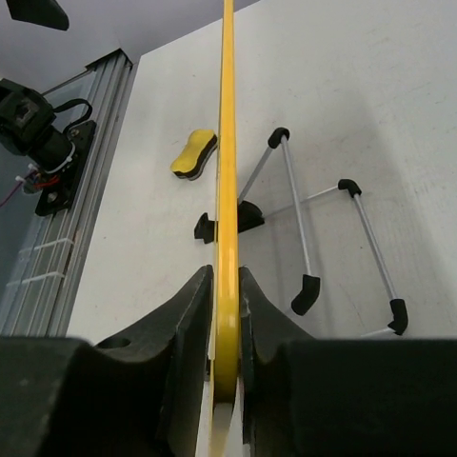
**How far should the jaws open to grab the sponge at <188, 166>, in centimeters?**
3.7 cm

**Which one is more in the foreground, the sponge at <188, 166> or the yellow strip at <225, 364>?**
the yellow strip

